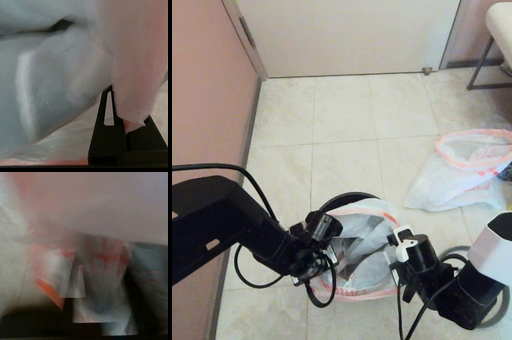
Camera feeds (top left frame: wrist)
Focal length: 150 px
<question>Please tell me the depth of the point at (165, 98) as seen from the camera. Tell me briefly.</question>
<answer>Close to 34.7 cm.</answer>
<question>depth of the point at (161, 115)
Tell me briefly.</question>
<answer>The point at (161, 115) sits about 35.8 cm away.</answer>
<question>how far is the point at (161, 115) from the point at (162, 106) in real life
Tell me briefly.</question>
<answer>Somewhere around 2.4 cm.</answer>
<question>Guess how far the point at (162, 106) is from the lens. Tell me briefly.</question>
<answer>That's 35.3 cm.</answer>
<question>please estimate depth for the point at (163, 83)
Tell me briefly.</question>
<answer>About 34.3 cm from the camera.</answer>
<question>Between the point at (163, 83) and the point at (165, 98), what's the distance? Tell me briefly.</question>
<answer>The distance is about 3.9 cm.</answer>
